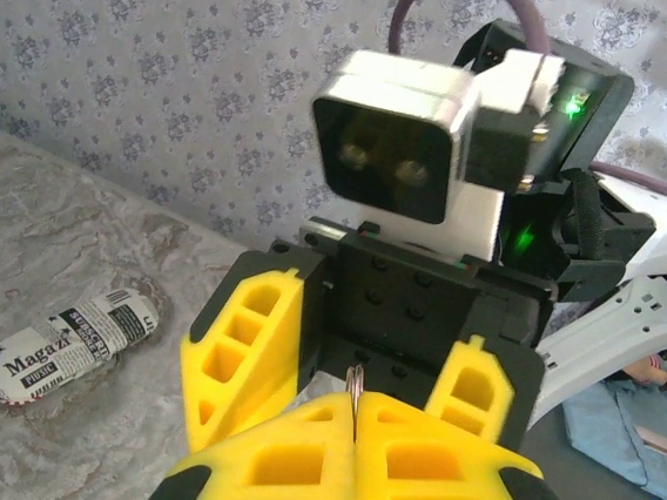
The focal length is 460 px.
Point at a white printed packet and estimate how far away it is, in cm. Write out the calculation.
Location: (66, 345)
Edge pixels: (51, 316), (82, 374)
Apparent size = sqrt((82 - 51)^2 + (374 - 316)^2) = 66 px
Physical size: about 6.1 cm
Depth = focal length * physical size / apparent size = 460 * 6.1 / 66 = 42.5 cm
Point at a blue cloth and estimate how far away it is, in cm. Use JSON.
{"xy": [604, 416], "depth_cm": 75.8}
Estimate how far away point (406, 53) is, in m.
0.600
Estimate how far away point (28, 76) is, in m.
0.673
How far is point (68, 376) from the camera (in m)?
0.406
